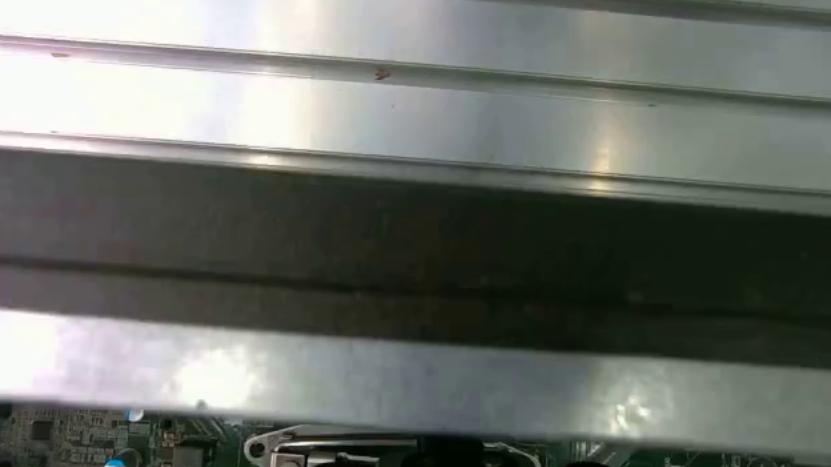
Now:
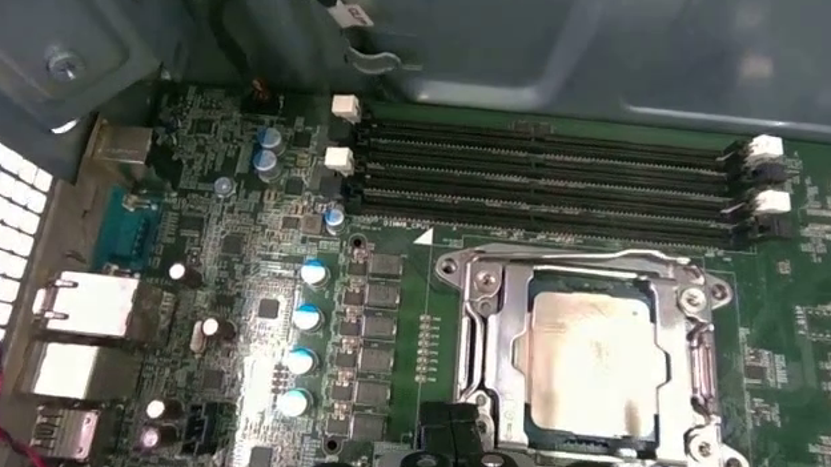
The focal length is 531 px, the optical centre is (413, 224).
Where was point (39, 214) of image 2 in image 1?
out of view
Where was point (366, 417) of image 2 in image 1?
out of view
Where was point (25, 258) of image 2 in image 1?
out of view
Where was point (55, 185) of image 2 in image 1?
out of view
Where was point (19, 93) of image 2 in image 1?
out of view
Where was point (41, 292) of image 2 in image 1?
out of view
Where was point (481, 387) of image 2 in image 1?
out of view
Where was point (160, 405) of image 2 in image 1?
out of view
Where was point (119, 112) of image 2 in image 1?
out of view
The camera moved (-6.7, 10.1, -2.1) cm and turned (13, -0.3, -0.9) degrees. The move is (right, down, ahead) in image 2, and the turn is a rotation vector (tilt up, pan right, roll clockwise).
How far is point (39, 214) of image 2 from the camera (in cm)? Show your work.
Match in image 1: out of view, so can't triangulate
Estimated depth ≈ 14.5 cm
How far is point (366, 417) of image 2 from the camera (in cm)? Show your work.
Match in image 1: out of view, so can't triangulate
Estimated depth ≈ 16.4 cm
